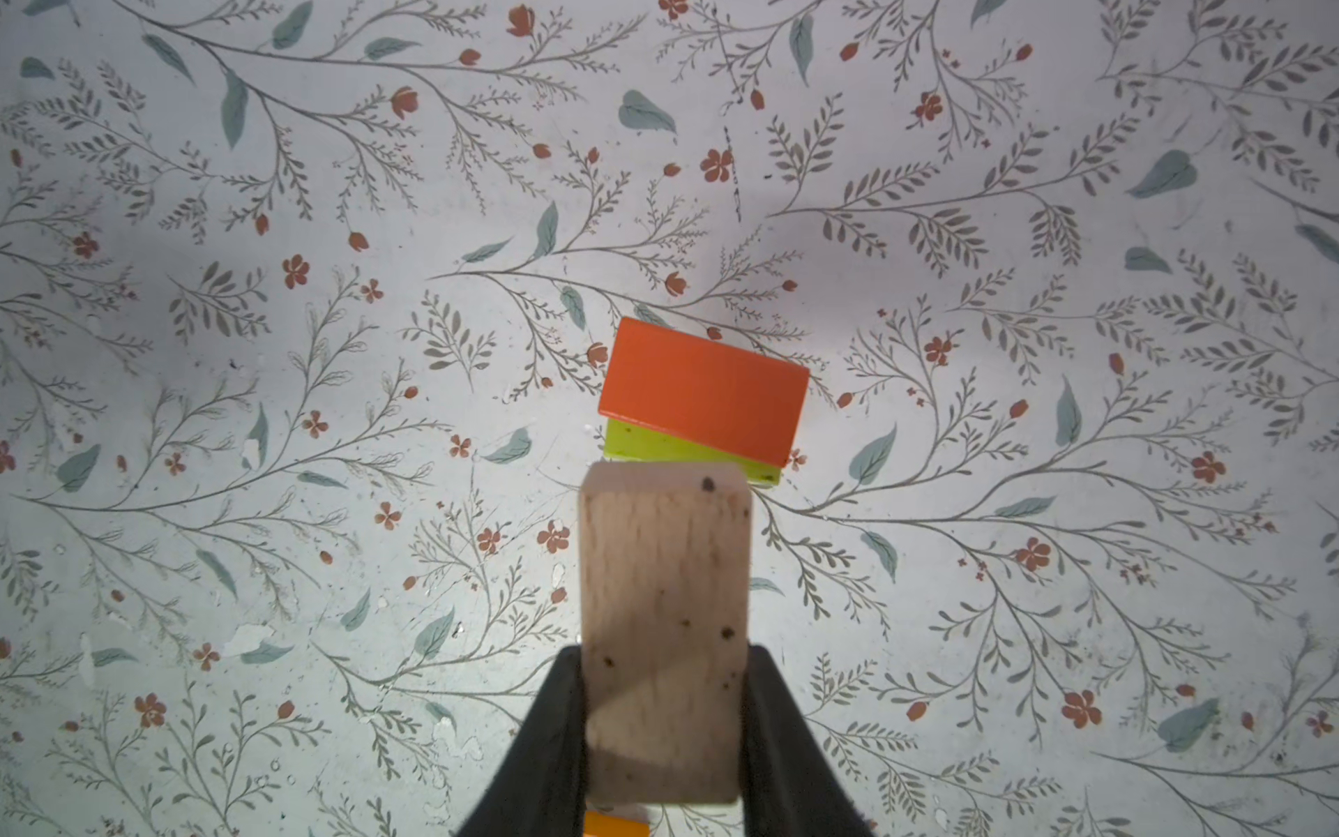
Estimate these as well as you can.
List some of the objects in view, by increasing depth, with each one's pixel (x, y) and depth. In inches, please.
1. orange block: [747, 404]; 5.4 in
2. yellow block: [624, 441]; 6.1 in

